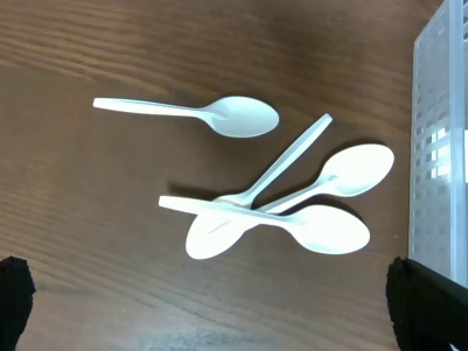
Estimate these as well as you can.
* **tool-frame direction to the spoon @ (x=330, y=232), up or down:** down
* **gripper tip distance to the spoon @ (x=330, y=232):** 23.6 cm
